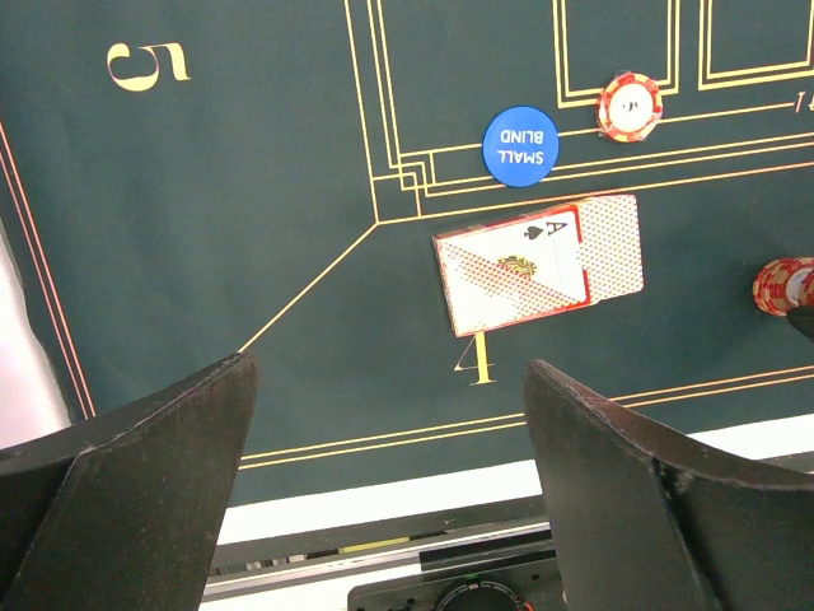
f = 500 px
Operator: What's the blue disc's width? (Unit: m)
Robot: 0.048
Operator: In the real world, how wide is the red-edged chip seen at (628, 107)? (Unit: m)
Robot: 0.041
